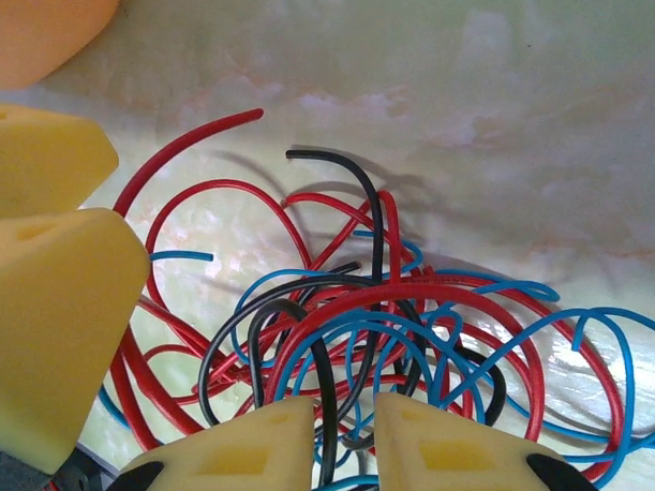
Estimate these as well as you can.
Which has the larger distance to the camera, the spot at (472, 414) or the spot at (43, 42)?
the spot at (43, 42)
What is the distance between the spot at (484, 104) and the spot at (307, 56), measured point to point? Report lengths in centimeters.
6.4 centimetres
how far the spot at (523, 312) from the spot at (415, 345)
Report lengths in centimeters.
3.6 centimetres
